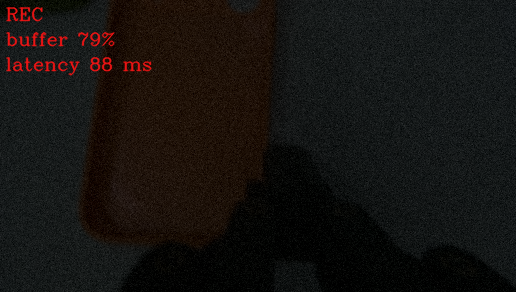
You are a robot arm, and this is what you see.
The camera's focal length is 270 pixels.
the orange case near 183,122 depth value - 12.1 centimetres
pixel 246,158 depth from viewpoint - 11.7 centimetres
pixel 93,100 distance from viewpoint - 12.5 centimetres
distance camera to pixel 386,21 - 13.0 centimetres
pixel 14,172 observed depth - 11.9 centimetres
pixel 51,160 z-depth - 12.0 centimetres
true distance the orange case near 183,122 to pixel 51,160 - 6.3 centimetres
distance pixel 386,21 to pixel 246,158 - 9.7 centimetres
